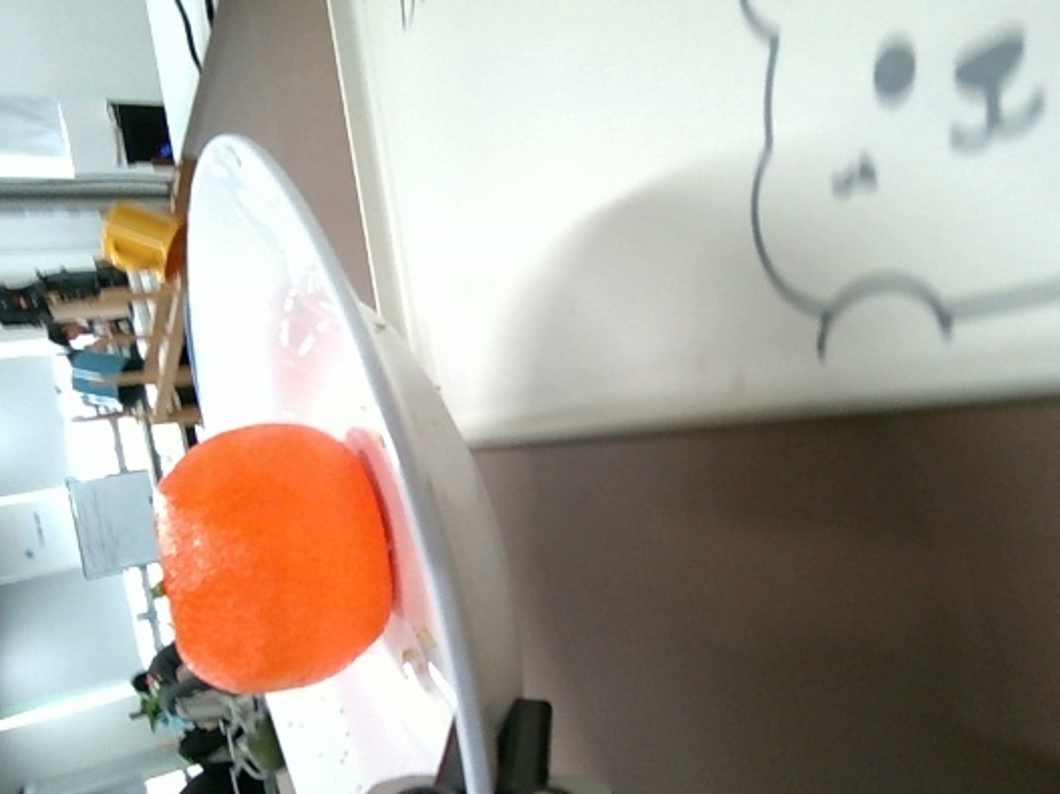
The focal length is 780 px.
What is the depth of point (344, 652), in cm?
18.9
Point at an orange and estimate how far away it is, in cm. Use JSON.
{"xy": [276, 557], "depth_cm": 17.6}
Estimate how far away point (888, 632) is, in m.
0.164
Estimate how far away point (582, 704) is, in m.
0.290
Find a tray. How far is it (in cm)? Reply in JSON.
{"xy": [715, 161], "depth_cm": 18.4}
